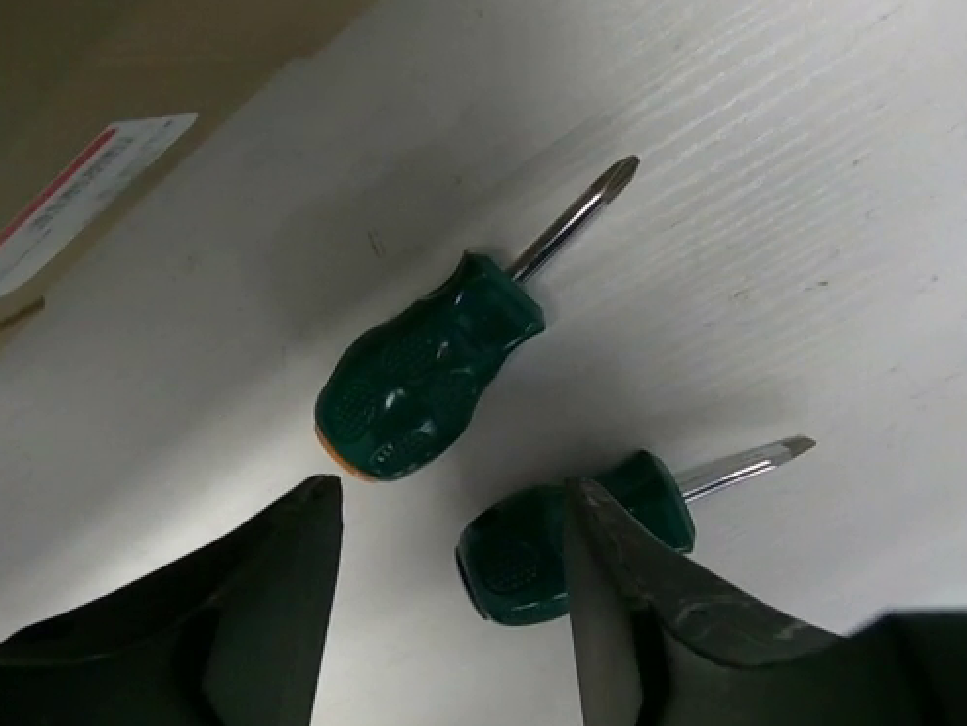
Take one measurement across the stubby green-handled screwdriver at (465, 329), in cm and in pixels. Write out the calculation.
True size ≈ 10.0 cm
Edge pixels: (336, 459), (637, 159)
Size in the image = √((637 − 336)² + (459 − 159)²) = 425 px
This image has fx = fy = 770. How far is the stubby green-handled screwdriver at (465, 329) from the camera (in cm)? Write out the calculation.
Depth = focal length × true size / size in the image = 770 × 10.0 / 425 = 18.1 cm
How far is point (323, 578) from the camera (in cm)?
13.6
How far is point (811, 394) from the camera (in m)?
0.202
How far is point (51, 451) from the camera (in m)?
0.221
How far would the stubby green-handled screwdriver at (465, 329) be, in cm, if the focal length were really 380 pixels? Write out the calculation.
Depth = focal length × true size / size in the image = 380 × 10.0 / 425 = 8.9 cm
